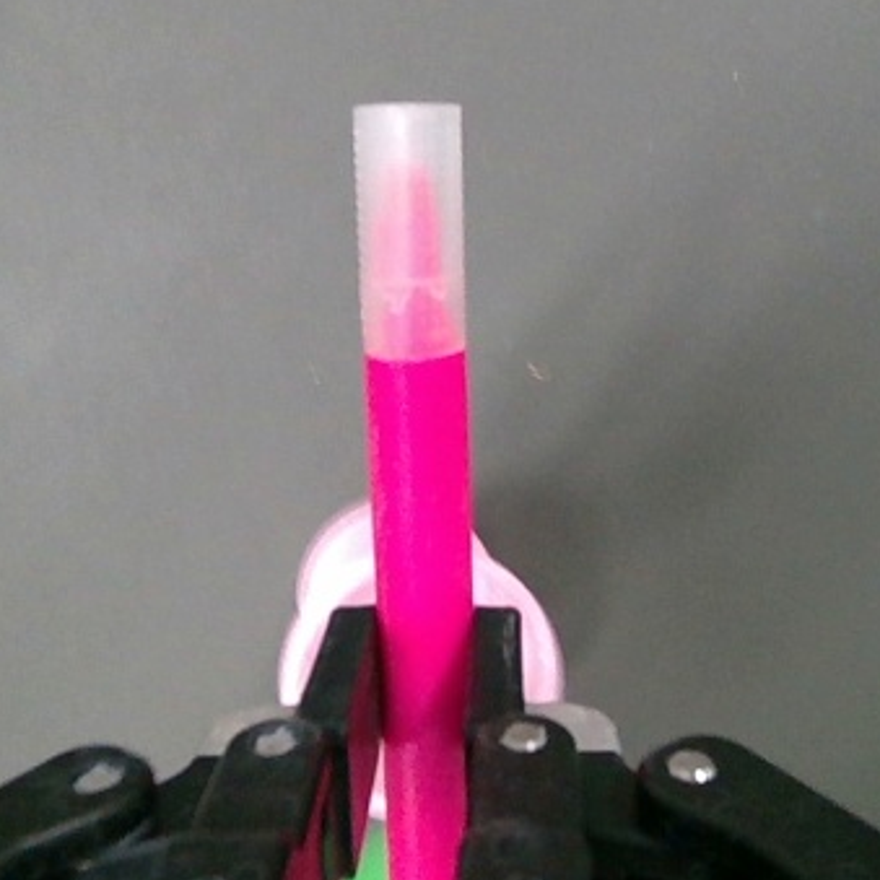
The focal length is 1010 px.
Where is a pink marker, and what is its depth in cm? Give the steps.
Position in the image: (411, 229)
Edges: (373, 518), (469, 516)
Apparent span = √((469 − 373)² + (518 − 516)²) = 96 px
Actual span ≈ 1.4 cm
Distance = focal length × actual span ÷ apparent span = 1010 × 1.4 ÷ 96 = 14.7 cm
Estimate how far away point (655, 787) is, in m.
0.11
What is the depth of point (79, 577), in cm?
40.1
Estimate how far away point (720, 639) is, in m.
0.45
